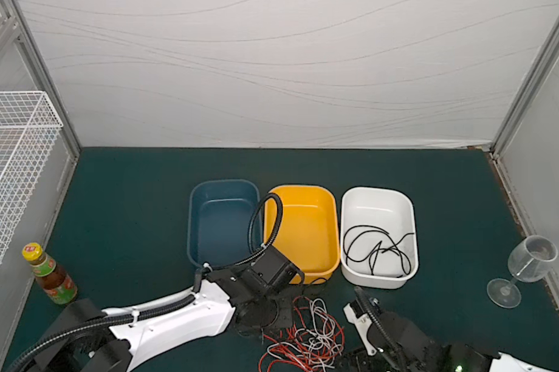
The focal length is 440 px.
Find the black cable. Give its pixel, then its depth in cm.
(400, 252), 101.8 cm
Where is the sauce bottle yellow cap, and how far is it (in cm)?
(60, 288), 88.7 cm
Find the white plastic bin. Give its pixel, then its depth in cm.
(379, 249), 100.5 cm
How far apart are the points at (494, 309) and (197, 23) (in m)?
0.889
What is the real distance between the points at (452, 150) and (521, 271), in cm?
47.5
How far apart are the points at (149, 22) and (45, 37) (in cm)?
24.2
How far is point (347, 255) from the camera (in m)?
1.017
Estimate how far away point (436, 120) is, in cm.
119.8
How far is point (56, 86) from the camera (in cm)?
109.6
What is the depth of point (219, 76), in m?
1.092
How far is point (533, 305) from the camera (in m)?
0.947
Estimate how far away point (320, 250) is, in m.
1.026
